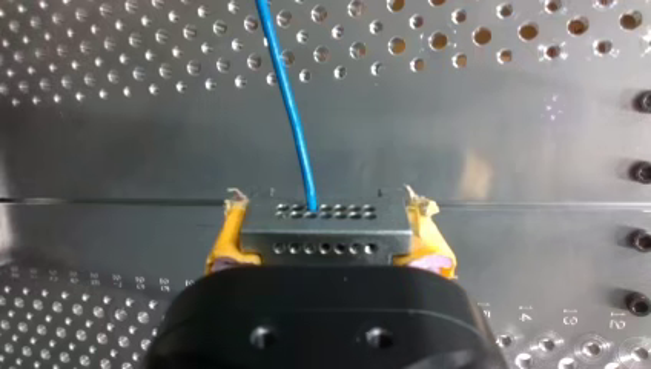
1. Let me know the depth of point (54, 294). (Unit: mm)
approx. 344 mm
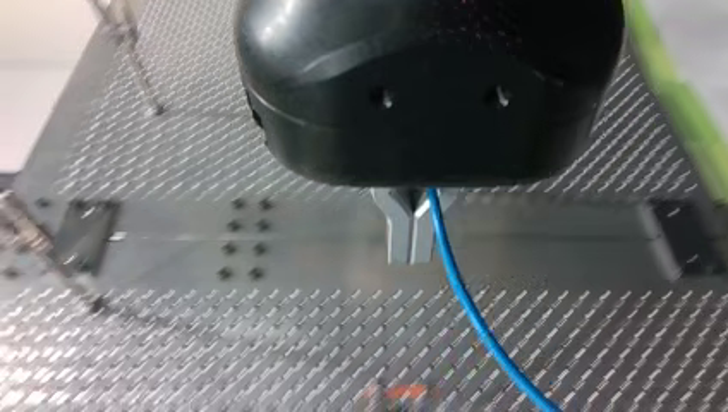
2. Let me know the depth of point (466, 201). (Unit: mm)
approx. 580 mm
